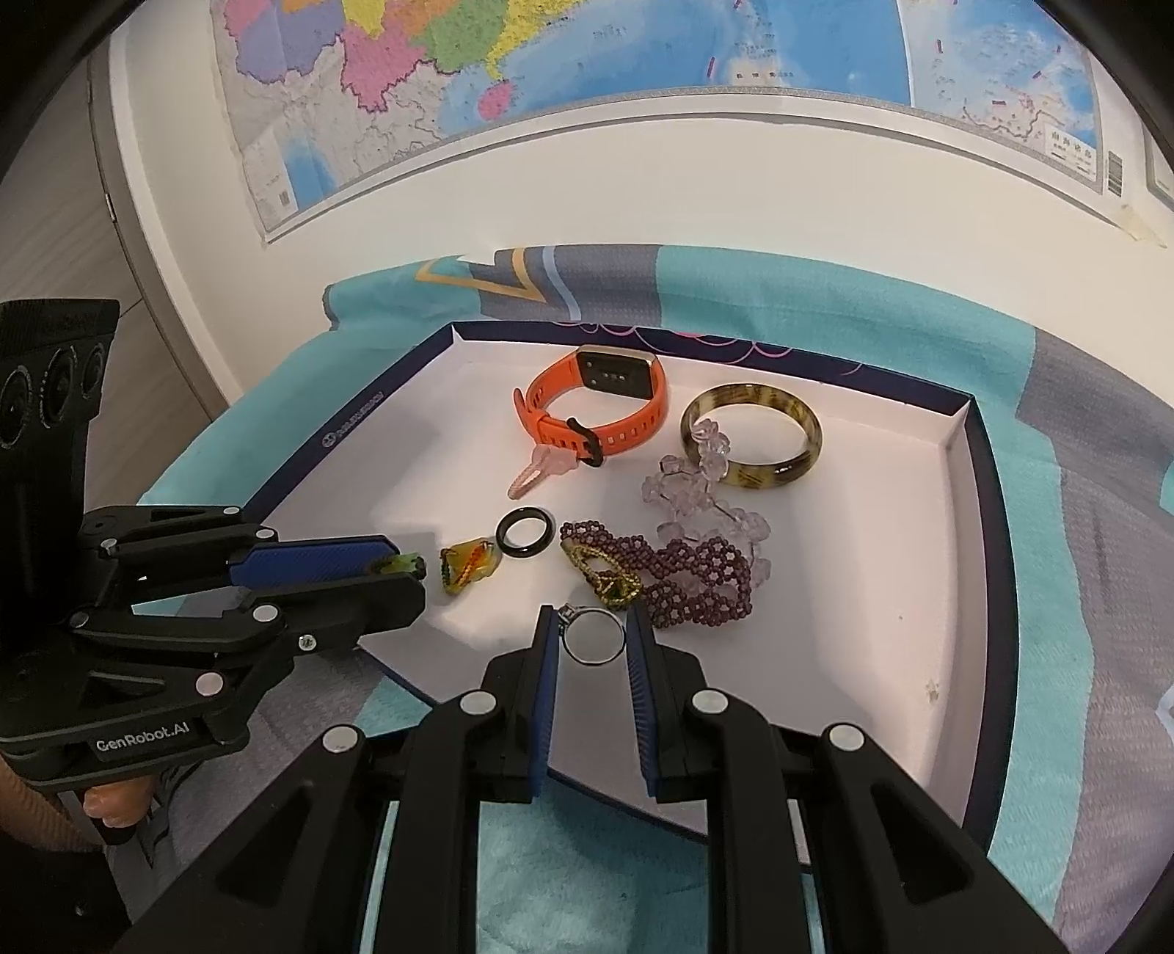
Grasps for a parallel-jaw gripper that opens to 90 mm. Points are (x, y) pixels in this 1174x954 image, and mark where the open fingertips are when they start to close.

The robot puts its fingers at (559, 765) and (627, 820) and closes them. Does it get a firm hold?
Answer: No

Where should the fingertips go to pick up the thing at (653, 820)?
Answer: [[609, 850], [652, 768]]

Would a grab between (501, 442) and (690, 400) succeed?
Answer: Yes

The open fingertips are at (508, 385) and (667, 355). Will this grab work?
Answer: No

